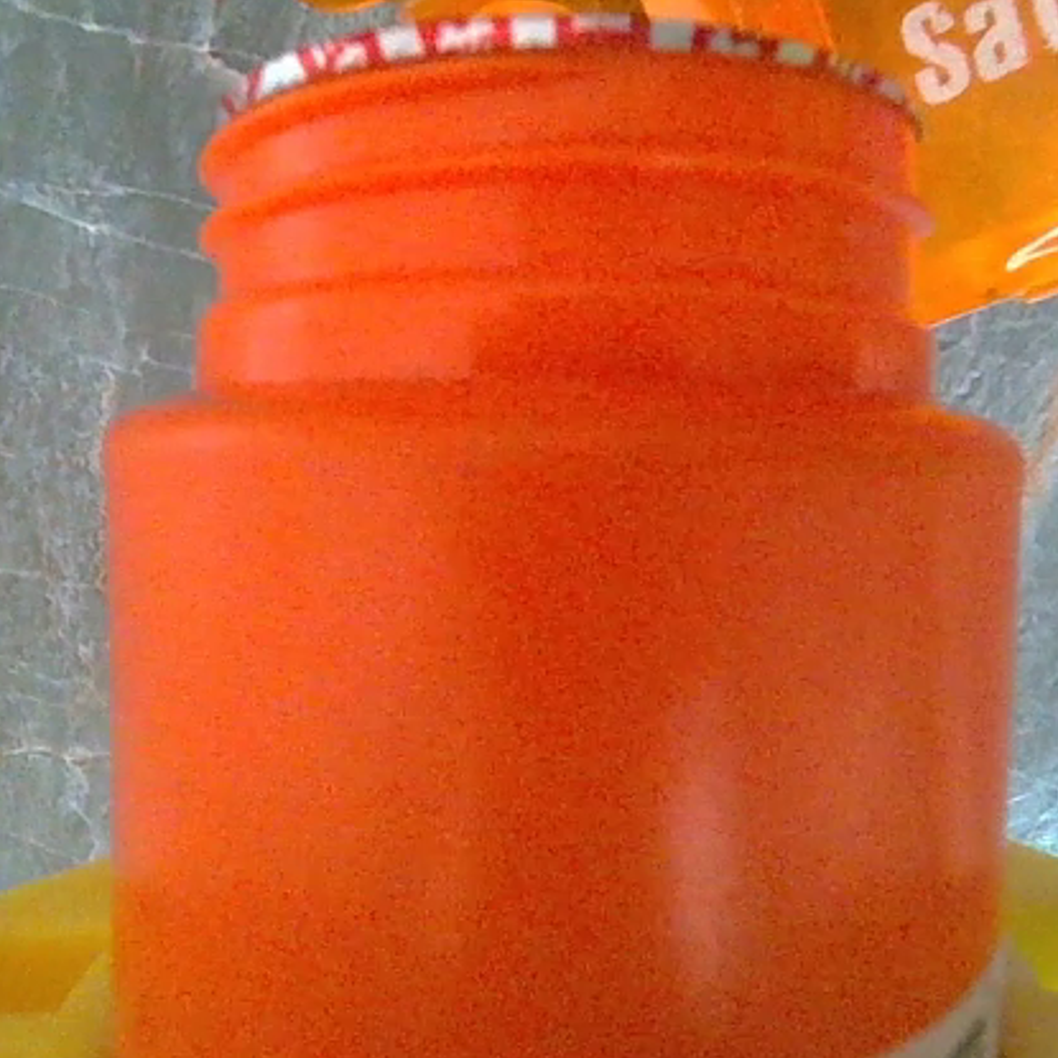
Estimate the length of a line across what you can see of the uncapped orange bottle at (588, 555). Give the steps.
Actual size ≈ 5.3 cm
Opposite edges: (110, 555), (1015, 555)
Apparent size = 1015 − 110 = 905 px
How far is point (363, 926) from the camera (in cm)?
4.9
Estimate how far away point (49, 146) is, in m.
0.109
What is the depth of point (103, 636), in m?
0.148
